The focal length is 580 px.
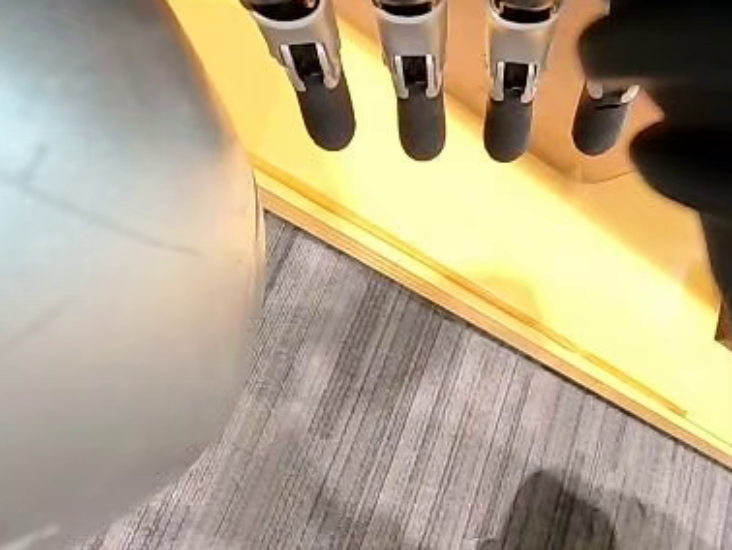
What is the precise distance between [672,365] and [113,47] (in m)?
0.627

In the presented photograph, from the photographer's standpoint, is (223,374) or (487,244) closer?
(223,374)

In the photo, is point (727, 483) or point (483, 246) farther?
point (727, 483)

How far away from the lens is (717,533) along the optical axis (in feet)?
2.742

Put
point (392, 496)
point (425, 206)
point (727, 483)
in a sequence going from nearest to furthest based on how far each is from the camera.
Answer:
1. point (425, 206)
2. point (392, 496)
3. point (727, 483)

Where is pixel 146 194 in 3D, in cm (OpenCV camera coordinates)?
(-2.5, -1.0, 7.5)

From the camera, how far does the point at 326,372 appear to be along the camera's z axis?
2.019 feet

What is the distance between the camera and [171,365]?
8.1cm

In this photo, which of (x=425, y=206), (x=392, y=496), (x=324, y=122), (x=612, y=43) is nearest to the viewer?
(x=612, y=43)

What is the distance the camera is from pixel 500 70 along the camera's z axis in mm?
135

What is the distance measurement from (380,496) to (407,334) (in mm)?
170

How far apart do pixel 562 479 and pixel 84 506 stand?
74.4cm

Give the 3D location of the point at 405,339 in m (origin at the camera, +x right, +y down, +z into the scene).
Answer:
(0.045, 0.072, 0.651)

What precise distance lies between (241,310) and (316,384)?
528mm

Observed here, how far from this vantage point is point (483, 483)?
2.235 ft

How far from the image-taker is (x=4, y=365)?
62 mm

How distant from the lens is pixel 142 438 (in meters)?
0.081

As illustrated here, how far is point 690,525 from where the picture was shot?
0.813 m

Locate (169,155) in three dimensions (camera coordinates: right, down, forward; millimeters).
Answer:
(-24, -15, 78)

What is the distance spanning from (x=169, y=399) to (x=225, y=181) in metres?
0.030

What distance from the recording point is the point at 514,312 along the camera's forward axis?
0.516 metres
